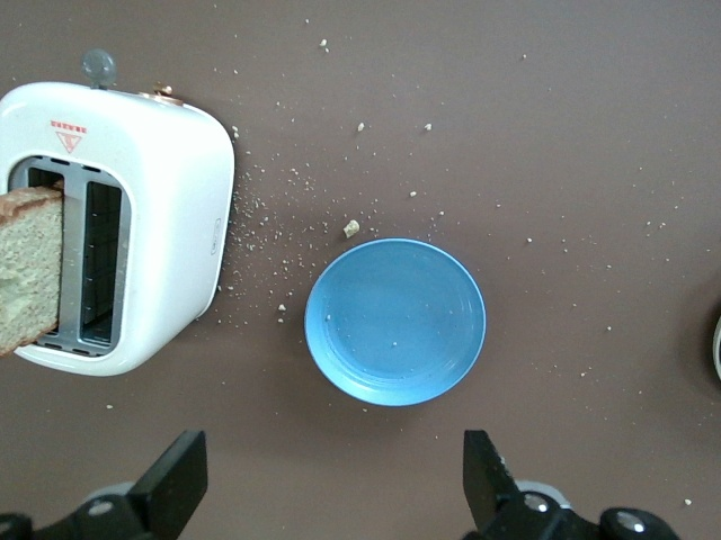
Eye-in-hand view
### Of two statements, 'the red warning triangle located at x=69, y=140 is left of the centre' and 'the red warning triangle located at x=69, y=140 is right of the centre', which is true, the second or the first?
the first

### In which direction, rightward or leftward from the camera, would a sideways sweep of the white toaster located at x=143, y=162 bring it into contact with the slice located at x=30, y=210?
leftward

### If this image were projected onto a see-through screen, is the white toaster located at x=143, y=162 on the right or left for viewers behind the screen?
right

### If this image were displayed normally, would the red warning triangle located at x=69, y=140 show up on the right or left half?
left

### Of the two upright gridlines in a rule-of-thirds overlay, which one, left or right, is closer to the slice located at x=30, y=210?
left

